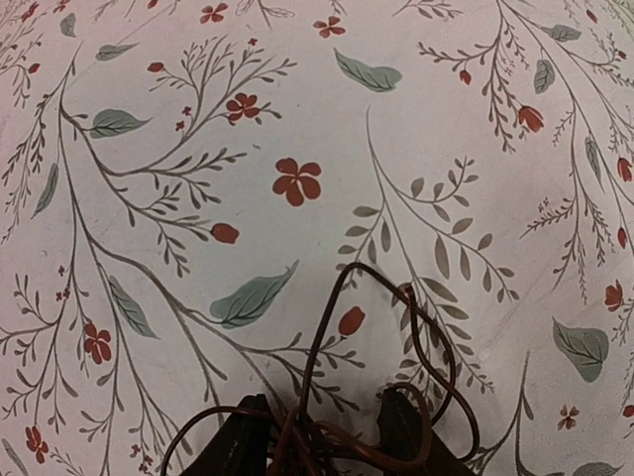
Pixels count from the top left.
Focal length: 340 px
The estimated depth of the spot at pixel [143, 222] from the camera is 0.11 m.
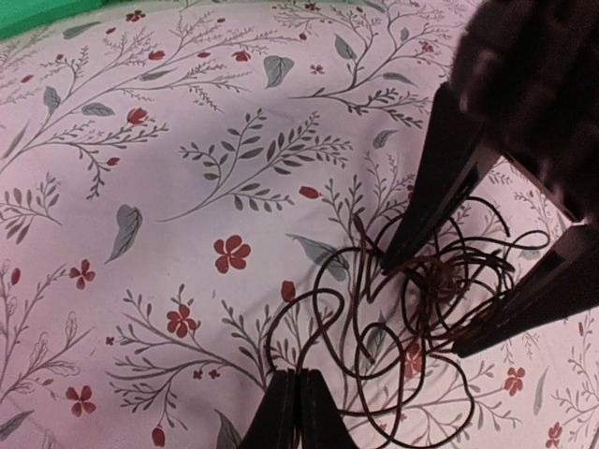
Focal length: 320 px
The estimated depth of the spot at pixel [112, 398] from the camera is 0.10 m.
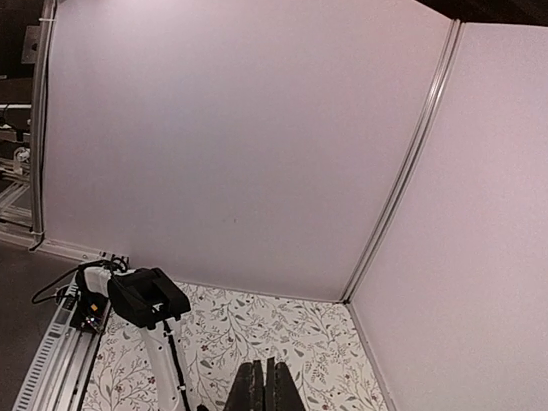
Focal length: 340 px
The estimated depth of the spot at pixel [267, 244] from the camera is 1.01 m.
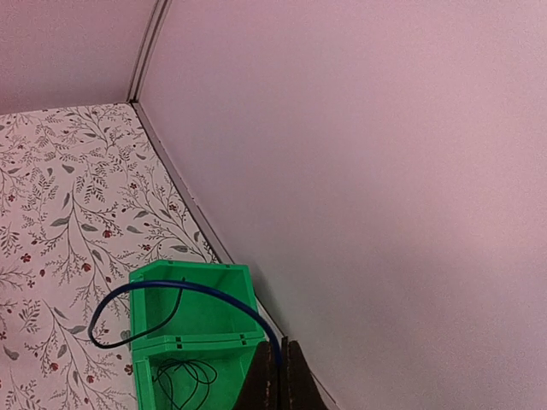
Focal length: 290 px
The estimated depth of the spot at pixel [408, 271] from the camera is 0.32 m.
